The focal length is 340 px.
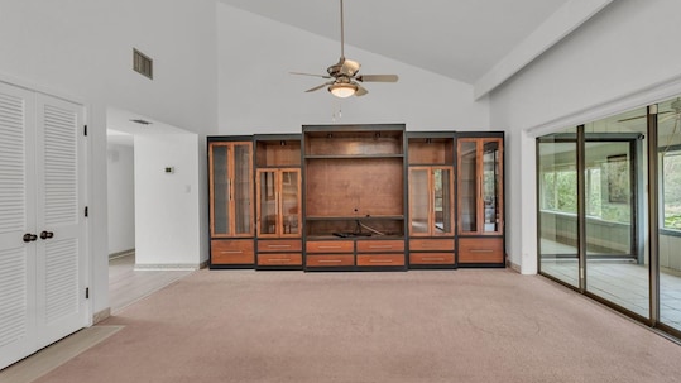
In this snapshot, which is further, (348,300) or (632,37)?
(348,300)

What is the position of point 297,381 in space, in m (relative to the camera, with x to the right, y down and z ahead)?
(-0.30, 1.34, 2.41)

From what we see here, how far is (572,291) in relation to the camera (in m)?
4.17

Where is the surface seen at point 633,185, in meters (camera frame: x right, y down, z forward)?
(3.05, -0.06, 3.28)

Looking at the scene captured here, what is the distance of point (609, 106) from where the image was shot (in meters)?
3.32

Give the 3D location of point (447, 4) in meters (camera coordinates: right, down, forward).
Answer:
(1.37, -2.36, 4.14)

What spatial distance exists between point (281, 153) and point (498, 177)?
12.5 ft

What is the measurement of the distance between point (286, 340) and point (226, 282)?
2365 millimetres

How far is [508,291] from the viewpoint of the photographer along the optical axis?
4278mm

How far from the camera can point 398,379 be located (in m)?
2.36

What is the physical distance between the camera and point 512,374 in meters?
2.36

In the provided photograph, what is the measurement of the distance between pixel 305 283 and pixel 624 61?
4.54 m

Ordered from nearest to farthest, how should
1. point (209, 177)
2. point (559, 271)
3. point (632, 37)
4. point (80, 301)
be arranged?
point (632, 37) → point (80, 301) → point (559, 271) → point (209, 177)

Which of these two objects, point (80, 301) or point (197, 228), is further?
point (197, 228)

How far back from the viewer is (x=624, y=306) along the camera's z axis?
3.38 m

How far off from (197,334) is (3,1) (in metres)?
3.13

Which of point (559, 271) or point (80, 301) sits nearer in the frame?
point (80, 301)

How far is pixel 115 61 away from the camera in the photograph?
12.7ft

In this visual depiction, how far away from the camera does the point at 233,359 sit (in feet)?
9.06

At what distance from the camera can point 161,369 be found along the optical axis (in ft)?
8.73

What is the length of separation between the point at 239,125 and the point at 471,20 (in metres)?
4.43

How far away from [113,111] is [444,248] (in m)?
4.96

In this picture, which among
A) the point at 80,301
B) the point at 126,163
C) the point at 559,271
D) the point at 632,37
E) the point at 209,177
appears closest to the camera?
the point at 632,37
